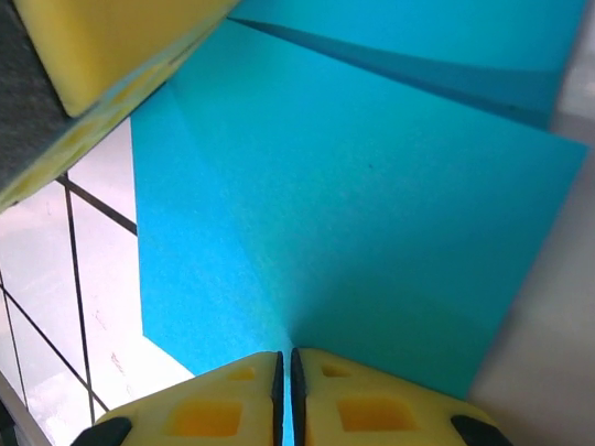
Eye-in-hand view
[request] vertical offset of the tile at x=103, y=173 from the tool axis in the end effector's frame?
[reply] Go 24 millimetres up.
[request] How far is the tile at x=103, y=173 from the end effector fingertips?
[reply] It's 83 millimetres.
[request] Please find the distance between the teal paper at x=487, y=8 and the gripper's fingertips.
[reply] Approximately 75 millimetres.
